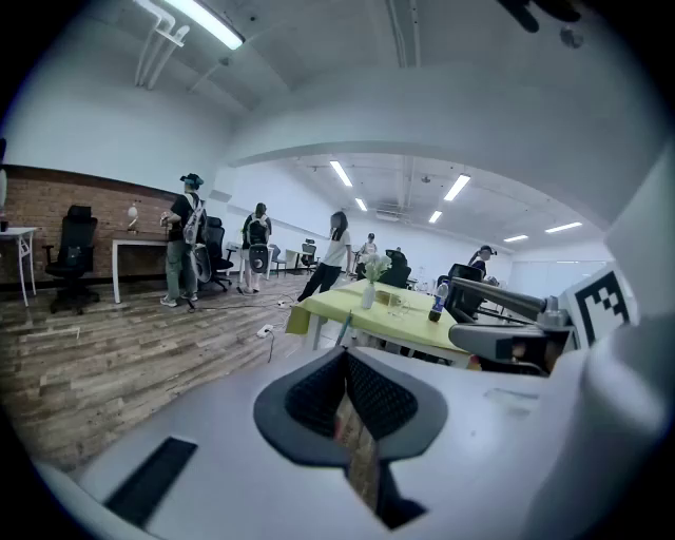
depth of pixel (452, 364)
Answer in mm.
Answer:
Approx. 542 mm
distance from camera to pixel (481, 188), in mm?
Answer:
Approx. 2927 mm
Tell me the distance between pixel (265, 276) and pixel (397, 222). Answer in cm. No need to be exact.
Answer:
Approx. 480 cm
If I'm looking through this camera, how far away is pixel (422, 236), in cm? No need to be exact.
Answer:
Approx. 535 cm
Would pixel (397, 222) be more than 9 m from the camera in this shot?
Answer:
Nope
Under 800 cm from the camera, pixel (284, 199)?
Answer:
Yep
